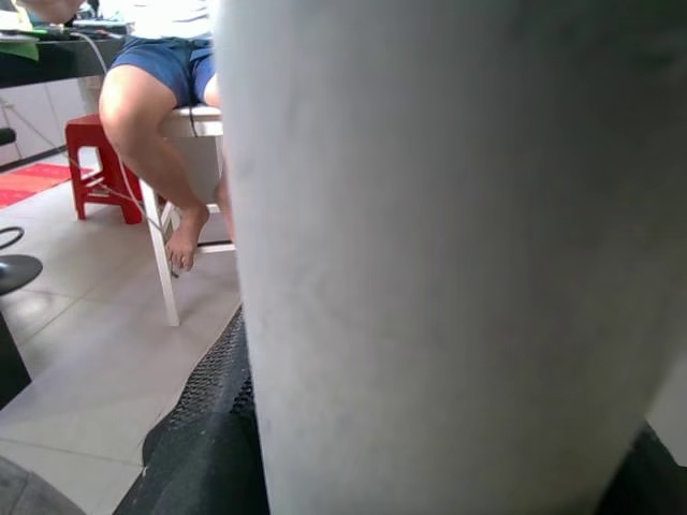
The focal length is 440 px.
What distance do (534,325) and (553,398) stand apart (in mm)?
12

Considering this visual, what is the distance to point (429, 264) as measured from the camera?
0.049 metres

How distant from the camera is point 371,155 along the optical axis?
0.155ft

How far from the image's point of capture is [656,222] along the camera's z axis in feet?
0.154

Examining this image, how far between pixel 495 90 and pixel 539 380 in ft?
0.114

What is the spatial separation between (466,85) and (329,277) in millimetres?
26

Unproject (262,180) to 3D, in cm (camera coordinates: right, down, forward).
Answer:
(-1.0, -0.9, 5.4)

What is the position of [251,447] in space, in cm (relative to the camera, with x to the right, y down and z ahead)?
(-1.4, 2.9, 6.4)

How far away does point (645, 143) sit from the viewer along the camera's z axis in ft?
0.144

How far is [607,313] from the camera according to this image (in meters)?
0.051

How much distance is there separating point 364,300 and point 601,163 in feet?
0.096

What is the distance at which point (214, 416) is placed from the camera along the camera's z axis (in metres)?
0.064

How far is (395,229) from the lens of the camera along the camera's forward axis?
4.9 cm

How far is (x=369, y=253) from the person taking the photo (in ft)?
0.166
